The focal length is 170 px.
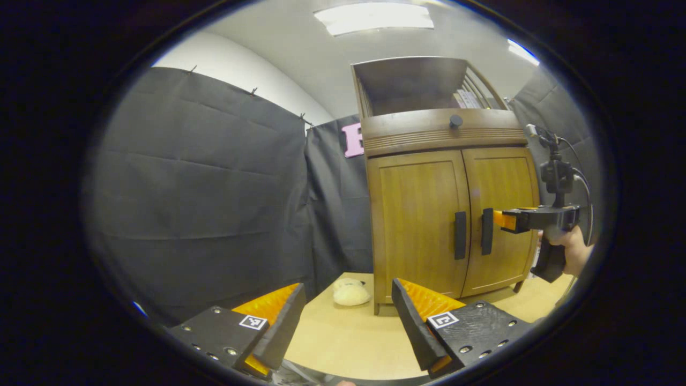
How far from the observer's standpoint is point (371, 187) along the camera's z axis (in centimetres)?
31.3

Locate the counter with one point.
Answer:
(343, 342)

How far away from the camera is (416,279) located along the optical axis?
0.28m

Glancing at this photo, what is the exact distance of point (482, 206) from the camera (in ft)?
0.79

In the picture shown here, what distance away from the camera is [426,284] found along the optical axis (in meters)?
0.27

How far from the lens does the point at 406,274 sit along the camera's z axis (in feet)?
0.94

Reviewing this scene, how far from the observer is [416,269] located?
281mm
